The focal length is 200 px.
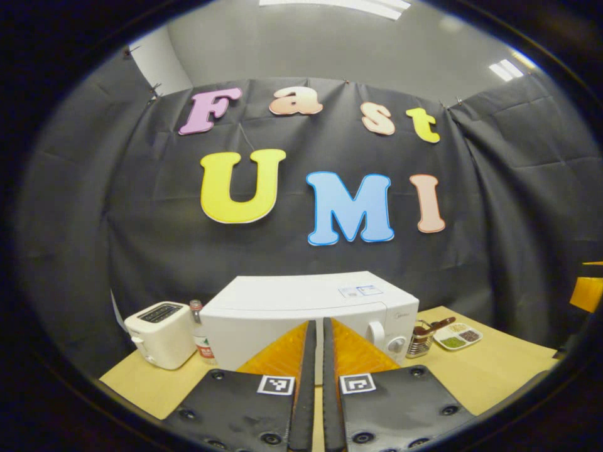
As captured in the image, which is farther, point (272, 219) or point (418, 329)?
point (272, 219)

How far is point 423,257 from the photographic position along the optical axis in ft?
2.491

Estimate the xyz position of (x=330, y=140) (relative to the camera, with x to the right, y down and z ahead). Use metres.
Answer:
(0.121, -0.429, 0.811)

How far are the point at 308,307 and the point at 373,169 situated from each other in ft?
2.363

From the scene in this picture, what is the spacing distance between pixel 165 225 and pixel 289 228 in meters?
0.506

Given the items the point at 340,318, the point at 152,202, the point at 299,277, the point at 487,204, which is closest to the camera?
the point at 340,318

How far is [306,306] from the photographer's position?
0.354 m

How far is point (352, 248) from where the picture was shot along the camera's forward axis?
752mm

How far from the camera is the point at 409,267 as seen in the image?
750 millimetres

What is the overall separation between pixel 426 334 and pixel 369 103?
1.203 m

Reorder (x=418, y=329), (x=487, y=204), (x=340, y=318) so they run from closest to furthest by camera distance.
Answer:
(x=340, y=318) → (x=418, y=329) → (x=487, y=204)

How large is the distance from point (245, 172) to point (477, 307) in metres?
1.406

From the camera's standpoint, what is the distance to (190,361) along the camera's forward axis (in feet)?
1.331

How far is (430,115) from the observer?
3.038 ft

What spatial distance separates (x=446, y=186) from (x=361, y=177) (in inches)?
19.97

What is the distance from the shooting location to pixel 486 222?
2.611ft

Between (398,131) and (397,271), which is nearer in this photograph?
(397,271)

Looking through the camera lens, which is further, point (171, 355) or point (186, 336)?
point (186, 336)

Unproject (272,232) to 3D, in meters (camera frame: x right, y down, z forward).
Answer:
(-0.108, 0.027, 0.733)

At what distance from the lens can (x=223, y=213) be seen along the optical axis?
70.9 centimetres

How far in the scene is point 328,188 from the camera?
77.3 centimetres

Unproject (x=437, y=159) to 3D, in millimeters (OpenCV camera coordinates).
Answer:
(745, -427, 872)

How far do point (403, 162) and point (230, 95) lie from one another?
1.000m
